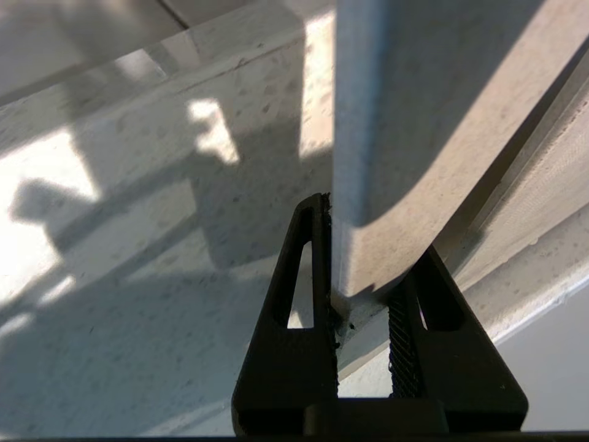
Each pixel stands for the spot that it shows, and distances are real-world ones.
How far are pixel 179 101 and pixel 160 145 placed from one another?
1.4 centimetres

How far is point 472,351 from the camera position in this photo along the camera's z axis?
0.074 m

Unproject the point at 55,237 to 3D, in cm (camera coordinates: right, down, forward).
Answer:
(-7.2, 0.5, 12.3)

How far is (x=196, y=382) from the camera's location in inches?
7.54

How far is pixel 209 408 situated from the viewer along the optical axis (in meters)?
0.208

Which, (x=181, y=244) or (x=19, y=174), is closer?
(x=19, y=174)

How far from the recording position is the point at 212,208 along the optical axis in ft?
0.453

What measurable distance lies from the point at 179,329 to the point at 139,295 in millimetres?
27

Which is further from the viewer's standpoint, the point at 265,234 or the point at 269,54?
the point at 265,234

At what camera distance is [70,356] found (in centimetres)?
15.3

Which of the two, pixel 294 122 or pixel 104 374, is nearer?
pixel 294 122

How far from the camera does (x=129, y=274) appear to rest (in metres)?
0.141

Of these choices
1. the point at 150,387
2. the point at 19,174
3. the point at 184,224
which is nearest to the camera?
the point at 19,174

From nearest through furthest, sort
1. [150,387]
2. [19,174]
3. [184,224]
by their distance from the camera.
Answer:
[19,174] → [184,224] → [150,387]

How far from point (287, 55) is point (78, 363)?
0.138 m

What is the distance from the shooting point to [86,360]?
6.15 inches

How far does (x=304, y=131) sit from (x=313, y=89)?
14mm

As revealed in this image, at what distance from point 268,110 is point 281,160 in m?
0.019

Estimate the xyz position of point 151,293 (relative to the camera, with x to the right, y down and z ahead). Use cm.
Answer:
(-5.3, 2.7, 15.0)

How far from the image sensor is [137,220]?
0.426 ft

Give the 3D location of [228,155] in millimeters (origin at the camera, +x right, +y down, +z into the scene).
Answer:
(-21, -21, 129)

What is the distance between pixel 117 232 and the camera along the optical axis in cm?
13.0

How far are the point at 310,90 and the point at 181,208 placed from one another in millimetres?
57
